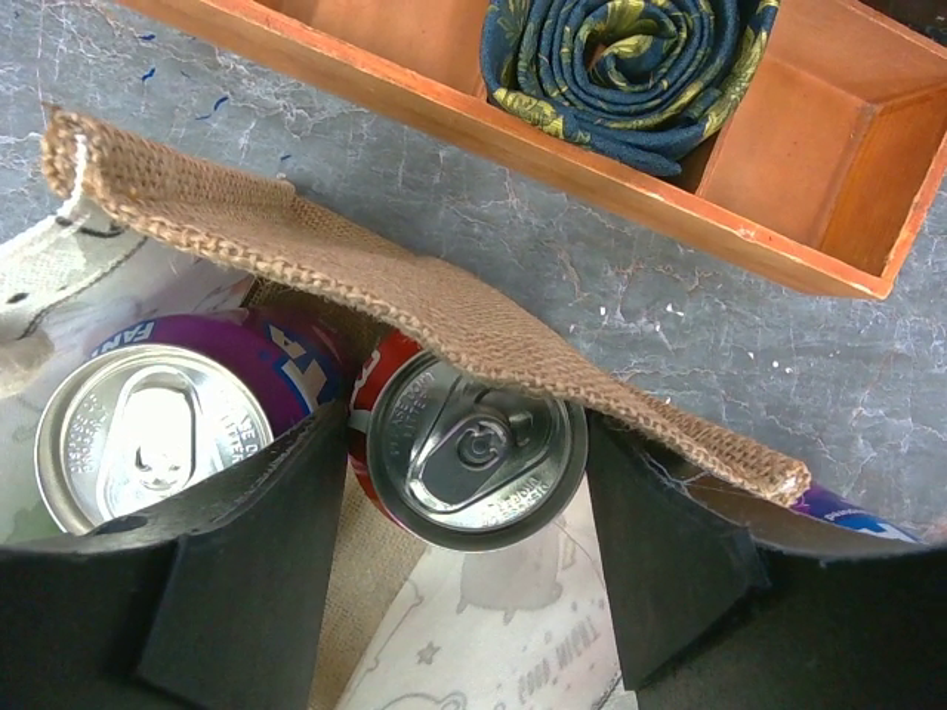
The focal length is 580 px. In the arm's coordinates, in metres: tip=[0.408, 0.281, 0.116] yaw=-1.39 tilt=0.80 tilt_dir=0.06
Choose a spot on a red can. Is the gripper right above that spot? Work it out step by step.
Red can: pixel (471, 465)
Spot straight below the gripper: (466, 422)
Error right in the image ≈ 0.000 m
Error up in the image ≈ -0.008 m
Image right, in the arm's axes = (cos(yaw), sin(yaw)) = (cos(-1.39), sin(-1.39)) = (0.180, -0.984)
Image up, in the arm's axes = (-sin(yaw), cos(yaw)) = (0.984, 0.180)
Move = error right × image right + error up × image up = 0.000 × (0.180, -0.984) + (-0.008) × (0.984, 0.180) = (-0.008, -0.001) m
Goal = tip + move = (0.408, 0.281) + (-0.008, -0.001) = (0.400, 0.280) m
Length of the move = √((-0.008)² + (-0.001)²) = 0.008 m
Lined up (within 0.02 m)? 0.008 < 0.02, so yes
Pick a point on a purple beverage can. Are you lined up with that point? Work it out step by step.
Purple beverage can: pixel (182, 395)
Spot straight below the gripper: (466, 422)
Error right in the image ≈ -0.063 m
Error up in the image ≈ 0.012 m
Image right, in the arm's axes = (cos(yaw), sin(yaw)) = (cos(-1.39), sin(-1.39)) = (0.180, -0.984)
Image up, in the arm's axes = (-sin(yaw), cos(yaw)) = (0.984, 0.180)
Move = error right × image right + error up × image up = -0.063 × (0.180, -0.984) + 0.012 × (0.984, 0.180) = (0.000, 0.064) m
Goal = tip + move = (0.408, 0.281) + (0.000, 0.064) = (0.408, 0.345) m
Length of the move = √(0.000² + 0.064²) = 0.064 m
Lined up (within 0.02 m)? 0.064 ≥ 0.02, so no
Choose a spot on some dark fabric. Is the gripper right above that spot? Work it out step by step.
Dark fabric: pixel (632, 80)
Spot straight below the gripper: (466, 422)
Error right in the image ≈ 0.069 m
Error up in the image ≈ 0.112 m
Image right, in the arm's axes = (cos(yaw), sin(yaw)) = (cos(-1.39), sin(-1.39)) = (0.180, -0.984)
Image up, in the arm's axes = (-sin(yaw), cos(yaw)) = (0.984, 0.180)
Move = error right × image right + error up × image up = 0.069 × (0.180, -0.984) + 0.112 × (0.984, 0.180) = (0.123, -0.048) m
Goal = tip + move = (0.408, 0.281) + (0.123, -0.048) = (0.531, 0.233) m
Length of the move = √(0.123² + (-0.048)²) = 0.132 m
Lined up (within 0.02 m)? 0.132 ≥ 0.02, so no
